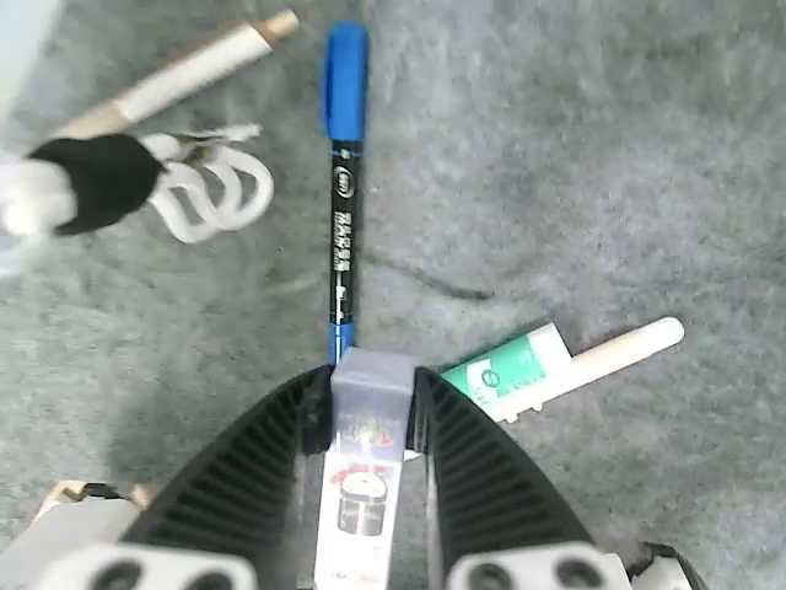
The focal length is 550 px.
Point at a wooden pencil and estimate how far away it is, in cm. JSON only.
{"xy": [186, 74], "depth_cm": 21.4}
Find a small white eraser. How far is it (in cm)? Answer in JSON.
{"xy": [365, 472], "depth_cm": 12.9}
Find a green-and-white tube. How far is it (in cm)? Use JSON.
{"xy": [522, 370], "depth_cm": 23.1}
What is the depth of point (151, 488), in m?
0.28
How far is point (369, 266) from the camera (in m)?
0.24
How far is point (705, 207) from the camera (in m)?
0.22
